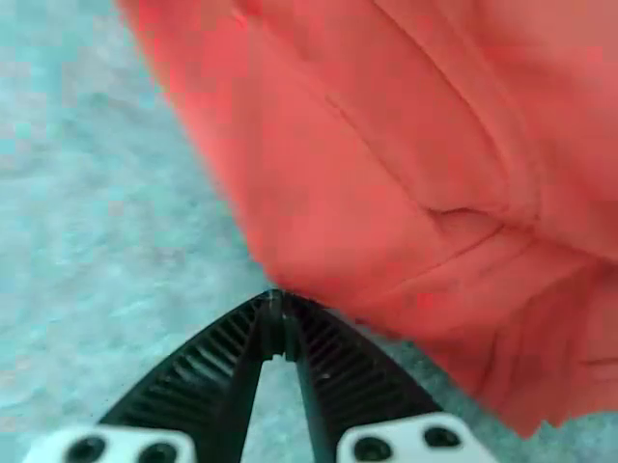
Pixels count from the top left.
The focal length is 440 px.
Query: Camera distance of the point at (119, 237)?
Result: 12.8 centimetres
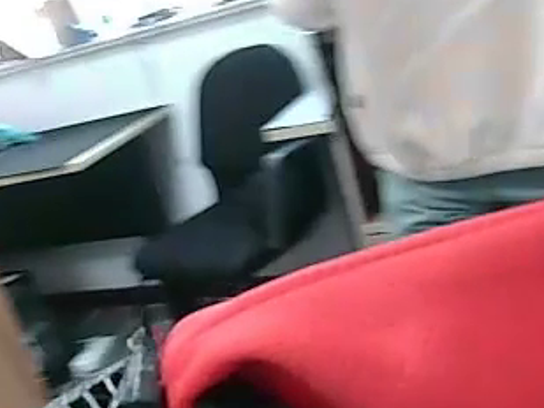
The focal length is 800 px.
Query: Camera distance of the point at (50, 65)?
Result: 285.5 centimetres
